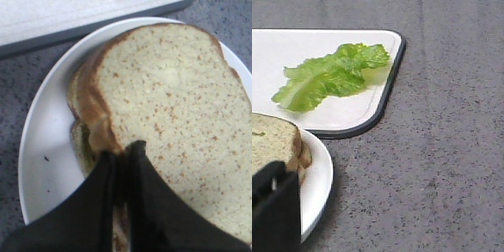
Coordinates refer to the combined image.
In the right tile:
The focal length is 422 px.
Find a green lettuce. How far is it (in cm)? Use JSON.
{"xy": [331, 76], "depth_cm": 51.0}
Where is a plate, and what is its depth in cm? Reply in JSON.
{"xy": [316, 176], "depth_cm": 37.2}
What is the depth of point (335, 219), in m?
0.353
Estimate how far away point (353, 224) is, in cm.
34.7
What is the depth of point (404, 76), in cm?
53.9
